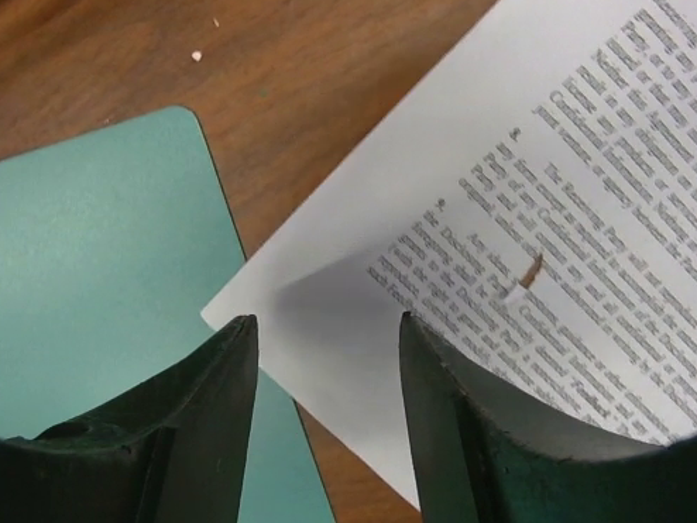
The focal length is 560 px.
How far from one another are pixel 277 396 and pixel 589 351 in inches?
3.59

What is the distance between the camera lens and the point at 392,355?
0.532ft

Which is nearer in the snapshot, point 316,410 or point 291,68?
point 291,68

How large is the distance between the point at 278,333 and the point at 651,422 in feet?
0.360

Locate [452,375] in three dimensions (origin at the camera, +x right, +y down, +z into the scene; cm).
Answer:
(1.9, 2.1, 10.1)

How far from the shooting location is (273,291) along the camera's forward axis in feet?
0.525

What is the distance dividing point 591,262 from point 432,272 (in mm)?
41

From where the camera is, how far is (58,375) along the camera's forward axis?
0.176m

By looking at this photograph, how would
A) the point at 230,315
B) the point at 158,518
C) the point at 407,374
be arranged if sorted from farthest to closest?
the point at 230,315, the point at 407,374, the point at 158,518

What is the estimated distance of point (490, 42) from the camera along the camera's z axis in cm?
13.4

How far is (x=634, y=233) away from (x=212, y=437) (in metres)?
0.114

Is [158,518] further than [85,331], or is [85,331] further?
[85,331]

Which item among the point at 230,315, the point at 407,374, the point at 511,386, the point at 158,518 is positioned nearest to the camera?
the point at 158,518

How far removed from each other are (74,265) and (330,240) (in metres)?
0.079

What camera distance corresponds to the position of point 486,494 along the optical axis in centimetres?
6.9

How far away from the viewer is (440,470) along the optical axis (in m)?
0.096

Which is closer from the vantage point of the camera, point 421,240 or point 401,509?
point 421,240

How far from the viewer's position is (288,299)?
6.31 inches

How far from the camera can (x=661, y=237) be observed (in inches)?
5.61

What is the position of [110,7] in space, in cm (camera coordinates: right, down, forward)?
(-6.2, -6.6, 14.2)

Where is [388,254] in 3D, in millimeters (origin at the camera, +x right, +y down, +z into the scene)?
(11, -2, 153)

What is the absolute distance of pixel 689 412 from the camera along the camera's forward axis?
0.514 ft

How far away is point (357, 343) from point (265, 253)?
37 millimetres
